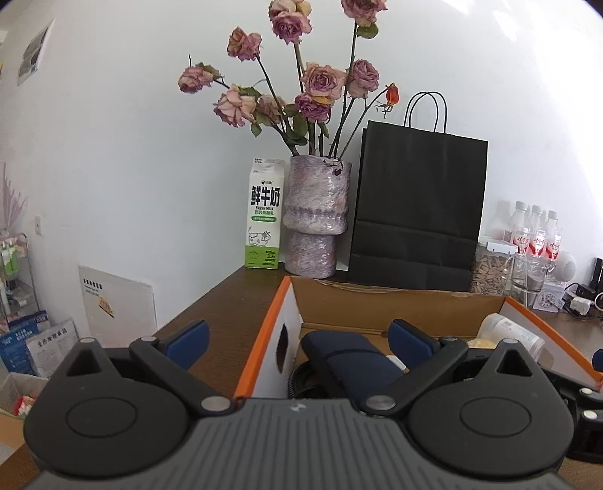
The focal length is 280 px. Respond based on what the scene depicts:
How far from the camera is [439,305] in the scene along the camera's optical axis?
346 mm

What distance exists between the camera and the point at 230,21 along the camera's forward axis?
1.882ft

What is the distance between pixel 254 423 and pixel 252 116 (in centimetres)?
50.0

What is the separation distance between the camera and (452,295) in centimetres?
34.1

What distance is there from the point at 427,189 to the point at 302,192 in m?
0.244

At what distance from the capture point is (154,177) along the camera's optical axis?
721 millimetres

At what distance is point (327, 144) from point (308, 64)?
0.175 m

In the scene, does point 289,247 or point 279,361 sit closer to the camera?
point 279,361

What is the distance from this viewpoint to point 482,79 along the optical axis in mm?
491

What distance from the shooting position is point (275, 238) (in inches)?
23.29

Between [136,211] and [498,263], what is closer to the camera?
[498,263]

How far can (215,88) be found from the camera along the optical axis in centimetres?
63.1

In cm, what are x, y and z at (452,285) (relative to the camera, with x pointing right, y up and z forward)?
(31.4, -6.9, 51.3)

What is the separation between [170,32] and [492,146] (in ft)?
3.193

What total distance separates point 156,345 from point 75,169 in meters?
1.107

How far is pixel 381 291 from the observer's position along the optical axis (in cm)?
35.0

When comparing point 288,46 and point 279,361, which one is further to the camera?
point 288,46

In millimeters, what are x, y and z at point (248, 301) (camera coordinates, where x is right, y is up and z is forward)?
(-81, -79, 445)

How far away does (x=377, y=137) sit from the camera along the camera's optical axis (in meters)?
0.500

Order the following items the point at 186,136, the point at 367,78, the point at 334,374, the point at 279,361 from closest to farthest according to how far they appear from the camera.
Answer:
1. the point at 334,374
2. the point at 279,361
3. the point at 367,78
4. the point at 186,136

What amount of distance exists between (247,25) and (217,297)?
70.2 centimetres

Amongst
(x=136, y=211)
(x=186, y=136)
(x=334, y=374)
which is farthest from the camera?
(x=136, y=211)

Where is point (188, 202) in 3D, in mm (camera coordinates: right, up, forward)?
(-300, 134, 716)
